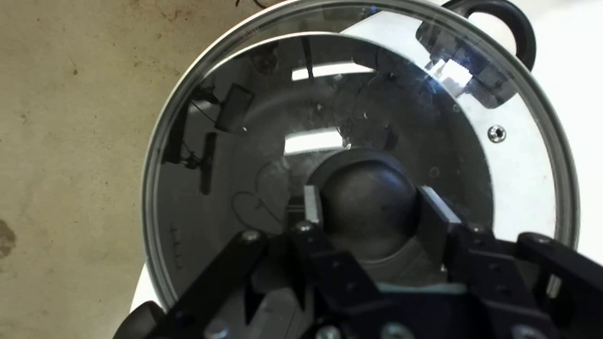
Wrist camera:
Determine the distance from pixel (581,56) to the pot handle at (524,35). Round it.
Around 0.18 m, point to point.
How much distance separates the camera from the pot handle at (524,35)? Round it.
0.24 m or so.
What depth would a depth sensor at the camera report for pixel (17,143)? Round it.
Roughly 1.08 m.
